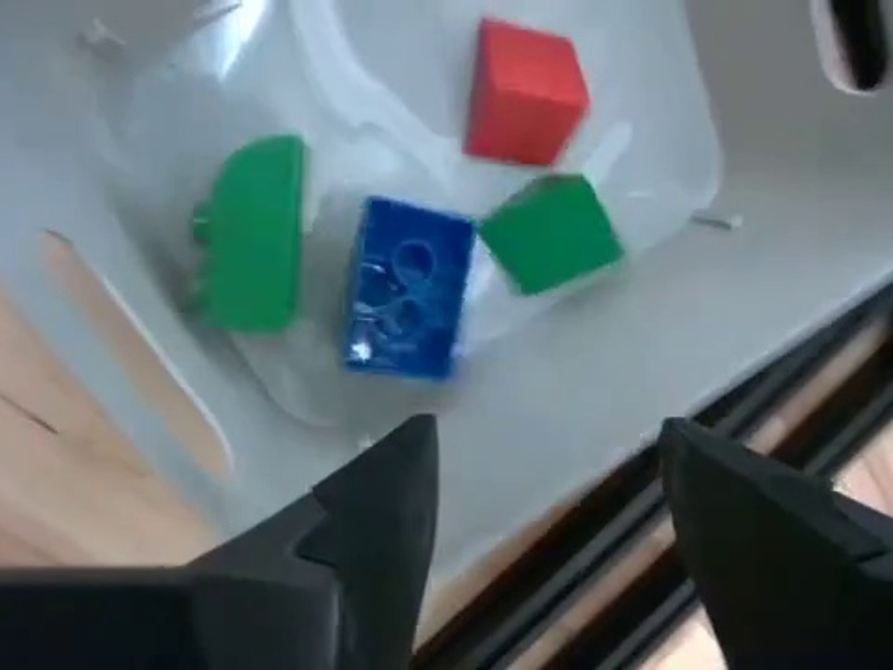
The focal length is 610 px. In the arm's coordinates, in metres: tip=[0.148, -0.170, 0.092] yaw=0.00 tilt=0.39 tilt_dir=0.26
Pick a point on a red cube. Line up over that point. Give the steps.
Red cube: pixel (525, 92)
Where the gripper would land: (450, 347)
Offset right in the picture ~ 0.026 m
Offset up in the picture ~ 0.070 m
Picture right, in the arm's axes = (cos(yaw), sin(yaw)) = (cos(0.00), sin(0.00)) = (1.000, 0.000)
Picture up, in the arm's axes = (-sin(yaw), cos(yaw)) = (0.000, 1.000)
Move = offset right * picture right + offset up * picture up = 0.026 * (1.000, 0.000) + 0.070 * (0.000, 1.000) = (0.026, 0.070) m
Target = tip + move = (0.148, -0.170) + (0.026, 0.070) = (0.174, -0.100) m
Distance to move = sqrt(0.026**2 + 0.070**2) = 0.075 m
Lined up already (within 0.02 m)? 0.075 >= 0.02, so no
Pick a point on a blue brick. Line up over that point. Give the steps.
Blue brick: pixel (408, 289)
Where the gripper would land: (450, 347)
Offset right in the picture ~ -0.011 m
Offset up in the picture ~ 0.017 m
Picture right, in the arm's axes = (cos(yaw), sin(yaw)) = (cos(0.00), sin(0.00)) = (1.000, 0.000)
Picture up, in the arm's axes = (-sin(yaw), cos(yaw)) = (0.000, 1.000)
Move = offset right * picture right + offset up * picture up = -0.011 * (1.000, 0.000) + 0.017 * (0.000, 1.000) = (-0.011, 0.017) m
Target = tip + move = (0.148, -0.170) + (-0.011, 0.017) = (0.137, -0.153) m
Distance to move = sqrt((-0.011)**2 + 0.017**2) = 0.02025 m
Lined up already (within 0.02 m)? 0.02025 >= 0.02, so no
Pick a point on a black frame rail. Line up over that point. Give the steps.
Black frame rail: pixel (867, 414)
Where the gripper would land: (450, 347)
Offset right in the picture ~ 0.207 m
Offset up in the picture ~ -0.058 m
Picture right, in the arm's axes = (cos(yaw), sin(yaw)) = (cos(0.00), sin(0.00)) = (1.000, 0.000)
Picture up, in the arm's axes = (-sin(yaw), cos(yaw)) = (0.000, 1.000)
Move = offset right * picture right + offset up * picture up = 0.207 * (1.000, 0.000) + (-0.058) * (0.000, 1.000) = (0.207, -0.058) m
Target = tip + move = (0.148, -0.170) + (0.207, -0.058) = (0.355, -0.228) m
Distance to move = sqrt(0.207**2 + (-0.058)**2) = 0.215 m
Lined up already (within 0.02 m)? 0.215 >= 0.02, so no
